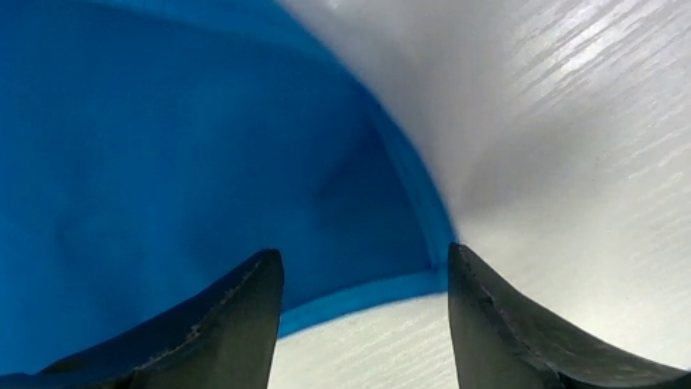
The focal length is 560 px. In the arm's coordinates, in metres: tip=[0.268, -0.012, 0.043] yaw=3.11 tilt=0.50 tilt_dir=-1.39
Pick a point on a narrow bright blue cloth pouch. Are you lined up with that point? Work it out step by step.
Narrow bright blue cloth pouch: at (140, 126)
Where the gripper would land: (371, 233)
Offset right in the image ≈ -0.064 m
Offset up in the image ≈ 0.032 m
Image right, in the arm's axes = (cos(yaw), sin(yaw)) = (cos(3.11), sin(3.11)) = (-1.000, 0.032)
Image up, in the arm's axes = (-sin(yaw), cos(yaw)) = (-0.032, -1.000)
Move = offset right × image right + offset up × image up = -0.064 × (-1.000, 0.032) + 0.032 × (-0.032, -1.000) = (0.063, -0.034) m
Target = tip + move = (0.268, -0.012) + (0.063, -0.034) = (0.331, -0.046) m
Length of the move = √(0.063² + (-0.034)²) = 0.072 m
Lined up (within 0.02 m)? 0.072 ≥ 0.02, so no
